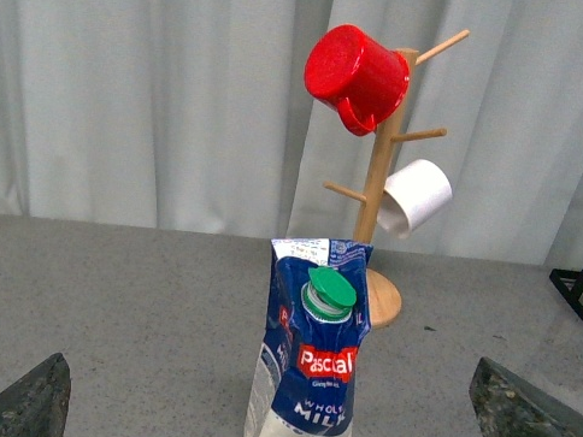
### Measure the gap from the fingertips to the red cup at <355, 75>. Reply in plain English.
The gap between the jaw tips and the red cup at <355, 75> is about 0.375 m.

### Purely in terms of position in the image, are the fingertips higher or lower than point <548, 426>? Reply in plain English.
The fingertips are higher in the image.

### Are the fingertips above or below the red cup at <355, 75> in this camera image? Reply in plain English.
In the camera image, the fingertips are below the red cup at <355, 75>.

